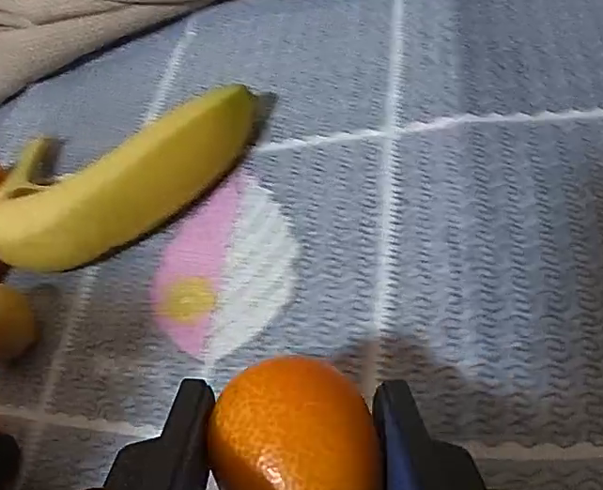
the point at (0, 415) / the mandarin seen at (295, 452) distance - 12.8 centimeters.
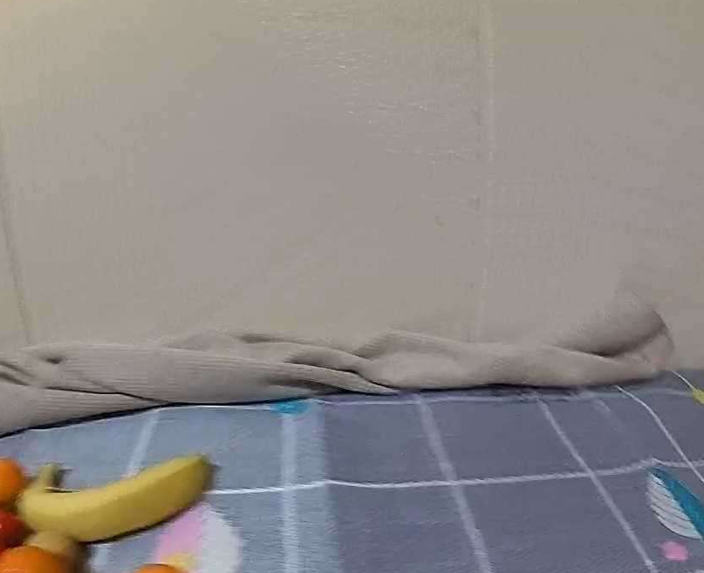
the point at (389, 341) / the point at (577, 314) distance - 19.9 centimeters.
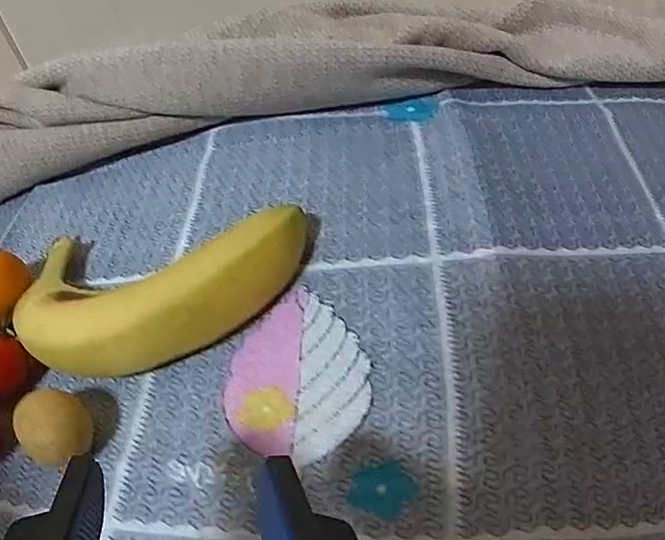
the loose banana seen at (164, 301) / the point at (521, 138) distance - 18.1 centimeters.
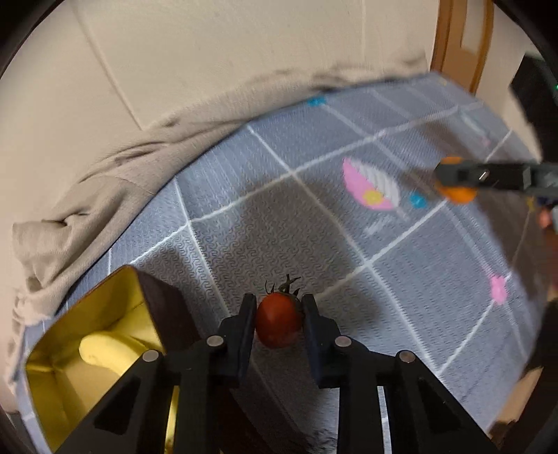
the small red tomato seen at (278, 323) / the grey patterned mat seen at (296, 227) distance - 10.3 centimeters.
